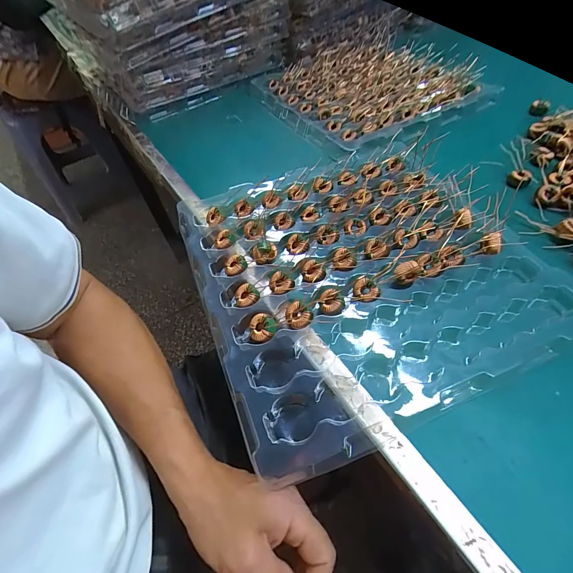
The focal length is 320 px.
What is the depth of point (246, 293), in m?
0.27
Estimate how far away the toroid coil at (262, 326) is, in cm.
25.3
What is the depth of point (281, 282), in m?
0.28
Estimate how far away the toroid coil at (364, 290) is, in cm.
27.0
